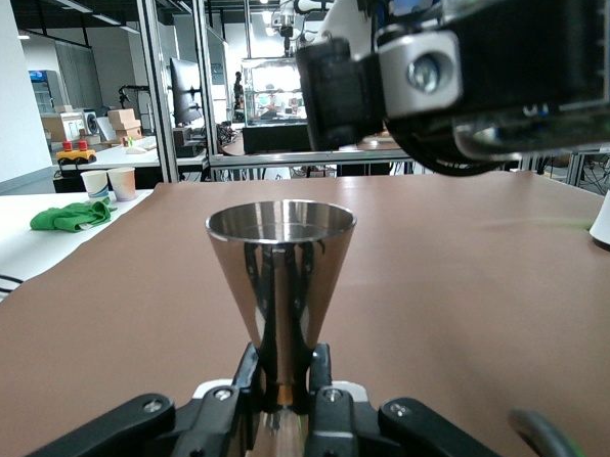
The point at (28,383) is how far from the camera in centimeters? Round it. Just the number.
Answer:
40
Give the depth of the point at (329,197) relative to the camera. Use centimeters. Round it. Just the number.
Answer:
105
Is the point at (414,192) or the point at (123,435) the nearer one?
Answer:
point at (123,435)
Please report the distance between the lens and the point at (20,385). Use centimeters. Round it. Just the number.
Answer:
40
Work out how far the point at (533,126) is from the camera's viewpoint. Use centimeters. Round it. Just the number.
Answer:
14
So how far is the point at (123,435) from the point at (28,383) in centimeters? Round it. Just the number.
Answer:
39
I want to know how far the point at (537,209) is from the camera. Use centimeters. Round it. Just the number.
Answer:
89
Measure the straight-line distance from the point at (533,126) to the point at (537,209). Use centimeters. Round it. Just the number.
Answer:
87
